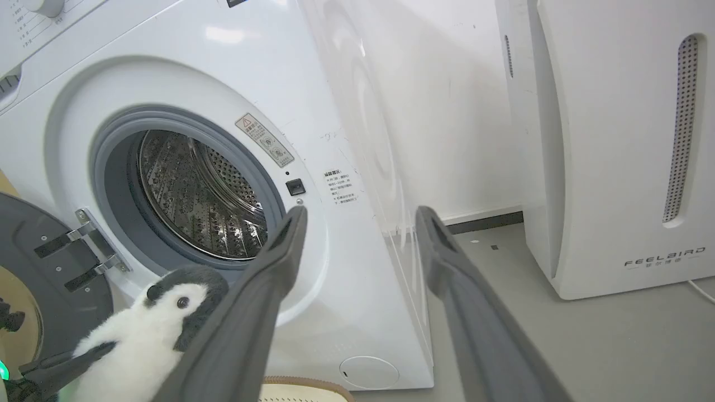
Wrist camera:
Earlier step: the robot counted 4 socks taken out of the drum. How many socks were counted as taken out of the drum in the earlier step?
4 socks were counted as taken out of the drum.
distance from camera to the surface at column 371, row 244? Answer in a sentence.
The surface at column 371, row 244 appears at a camera distance of 38.4 cm.
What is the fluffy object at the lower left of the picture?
A plush penguin toy
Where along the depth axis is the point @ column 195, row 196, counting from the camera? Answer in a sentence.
The point @ column 195, row 196 appears at a camera distance of 61.8 cm.
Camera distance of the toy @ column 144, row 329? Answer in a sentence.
In this image, the depth of the toy @ column 144, row 329 is roughly 30.3 cm.
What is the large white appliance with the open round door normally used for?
It is used for washing clothes.
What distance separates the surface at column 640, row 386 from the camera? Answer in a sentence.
Measured from the camera, the surface at column 640, row 386 is 42.6 cm away.
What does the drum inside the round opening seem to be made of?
Shiny metal
